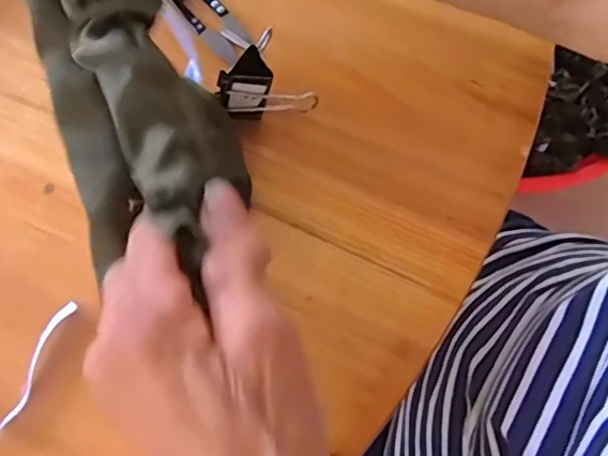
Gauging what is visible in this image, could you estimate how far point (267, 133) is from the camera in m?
0.32

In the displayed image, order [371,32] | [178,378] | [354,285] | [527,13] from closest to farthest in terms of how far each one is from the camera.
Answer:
1. [178,378]
2. [527,13]
3. [354,285]
4. [371,32]

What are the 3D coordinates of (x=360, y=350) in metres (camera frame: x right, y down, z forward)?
(0.026, 0.058, 0.298)

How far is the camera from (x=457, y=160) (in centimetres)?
32.2

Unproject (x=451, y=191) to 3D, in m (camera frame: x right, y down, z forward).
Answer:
(0.076, -0.020, 0.317)

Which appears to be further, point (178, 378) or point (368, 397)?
point (368, 397)

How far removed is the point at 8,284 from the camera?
0.972 ft

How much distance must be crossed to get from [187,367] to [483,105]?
232 mm

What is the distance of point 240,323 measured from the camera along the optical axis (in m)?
0.18

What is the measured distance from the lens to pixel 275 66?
0.33m

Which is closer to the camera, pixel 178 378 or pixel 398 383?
pixel 178 378

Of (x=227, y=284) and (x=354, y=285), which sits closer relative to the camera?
(x=227, y=284)

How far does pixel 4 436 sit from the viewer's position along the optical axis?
0.28 meters

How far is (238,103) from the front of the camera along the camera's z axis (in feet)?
1.00

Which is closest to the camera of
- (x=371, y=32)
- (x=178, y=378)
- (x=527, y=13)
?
(x=178, y=378)

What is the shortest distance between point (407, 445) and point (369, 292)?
0.17m

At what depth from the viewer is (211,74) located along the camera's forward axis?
0.33m

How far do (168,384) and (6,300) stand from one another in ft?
0.54

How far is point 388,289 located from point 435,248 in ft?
0.11

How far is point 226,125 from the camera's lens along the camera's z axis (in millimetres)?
297

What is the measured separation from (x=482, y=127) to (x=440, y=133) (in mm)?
23

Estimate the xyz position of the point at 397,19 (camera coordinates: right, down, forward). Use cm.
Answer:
(5.4, -12.0, 34.0)

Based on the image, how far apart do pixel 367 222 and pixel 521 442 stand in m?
0.13
